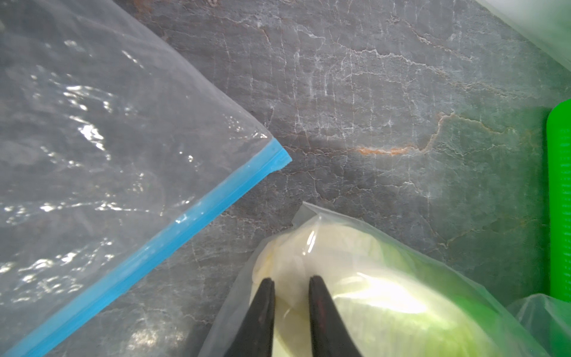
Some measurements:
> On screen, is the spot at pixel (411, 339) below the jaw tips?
Yes.
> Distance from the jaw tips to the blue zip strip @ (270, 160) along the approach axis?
3.7 cm ahead.
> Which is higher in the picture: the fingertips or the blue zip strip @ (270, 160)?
The blue zip strip @ (270, 160) is higher in the picture.
